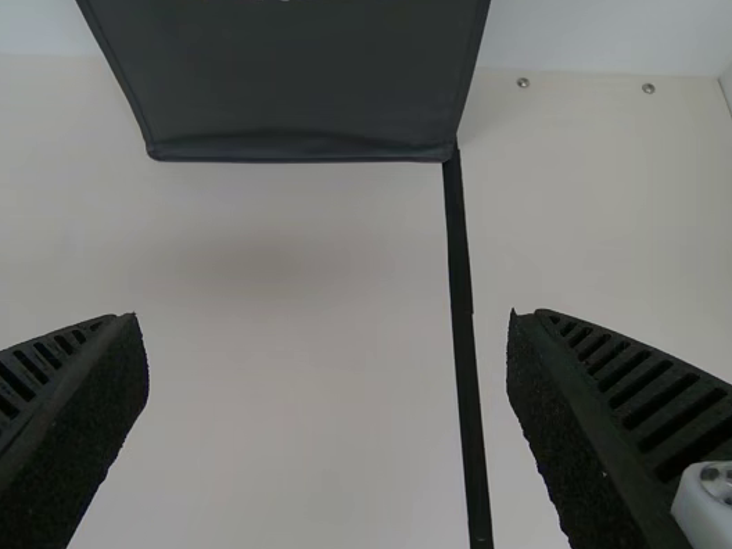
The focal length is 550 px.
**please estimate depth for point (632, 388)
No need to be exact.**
9 cm

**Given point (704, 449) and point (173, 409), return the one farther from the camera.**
point (173, 409)

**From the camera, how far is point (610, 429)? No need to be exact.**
8 cm

